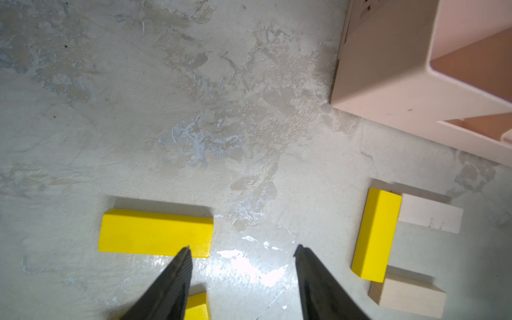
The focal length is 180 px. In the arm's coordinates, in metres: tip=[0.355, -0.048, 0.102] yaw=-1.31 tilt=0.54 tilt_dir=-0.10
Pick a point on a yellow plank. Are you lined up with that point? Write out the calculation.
Yellow plank: pixel (134, 231)
Spot straight below the gripper: (232, 212)
Error right in the picture ≈ -0.085 m
Error up in the picture ≈ -0.006 m
Picture right, in the arm's axes = (cos(yaw), sin(yaw)) = (cos(-1.31), sin(-1.31)) = (0.258, -0.966)
Picture up, in the arm's axes = (-sin(yaw), cos(yaw)) = (0.966, 0.258)
Move = error right · picture right + error up · picture up = -0.085 · (0.258, -0.966) + (-0.006) · (0.966, 0.258) = (-0.028, 0.081) m
Goal = tip + move = (0.355, -0.048) + (-0.028, 0.081) = (0.327, 0.033) m
Distance to move = √((-0.028)² + 0.081²) = 0.086 m
Lined up (within 0.02 m)? 0.086 ≥ 0.02, so no
